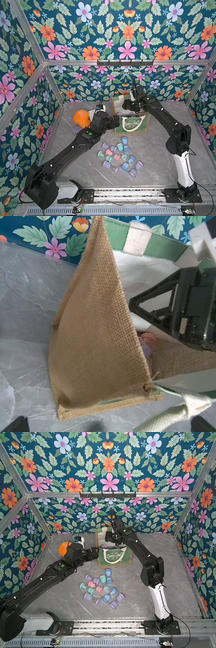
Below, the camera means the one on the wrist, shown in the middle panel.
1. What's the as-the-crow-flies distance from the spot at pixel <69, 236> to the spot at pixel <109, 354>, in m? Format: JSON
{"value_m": 0.379}
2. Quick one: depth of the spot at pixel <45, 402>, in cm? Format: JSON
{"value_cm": 28.8}
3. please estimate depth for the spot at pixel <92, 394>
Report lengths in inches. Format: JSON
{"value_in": 6.7}
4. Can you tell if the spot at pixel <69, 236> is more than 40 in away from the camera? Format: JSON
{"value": false}
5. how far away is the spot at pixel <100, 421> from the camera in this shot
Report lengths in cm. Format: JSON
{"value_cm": 31.2}
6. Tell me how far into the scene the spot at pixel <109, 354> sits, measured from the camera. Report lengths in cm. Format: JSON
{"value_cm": 14.4}
